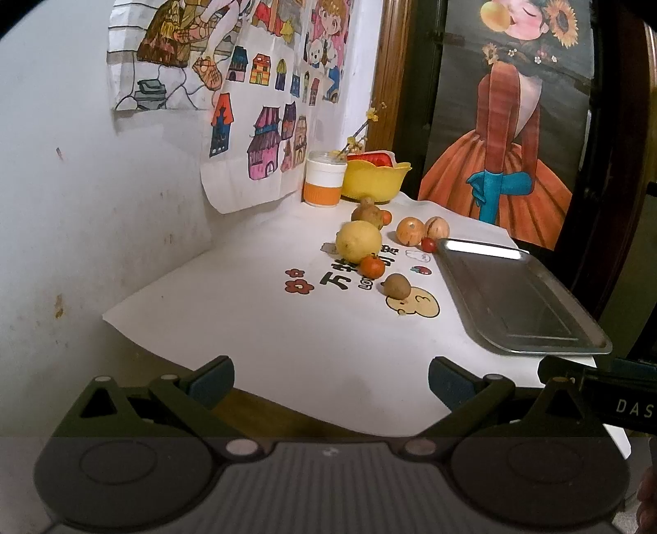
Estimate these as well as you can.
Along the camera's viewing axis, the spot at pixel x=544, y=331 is 11.7 inches out.
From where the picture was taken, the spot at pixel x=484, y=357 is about 9.9 inches away.
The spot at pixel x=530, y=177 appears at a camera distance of 34.3 inches.
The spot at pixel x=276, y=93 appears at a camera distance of 14.8 inches.
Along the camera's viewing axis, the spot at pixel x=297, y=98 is 17.6 inches out.
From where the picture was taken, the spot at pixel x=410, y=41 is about 26.6 inches away.
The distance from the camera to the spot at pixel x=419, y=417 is 7.4 inches.
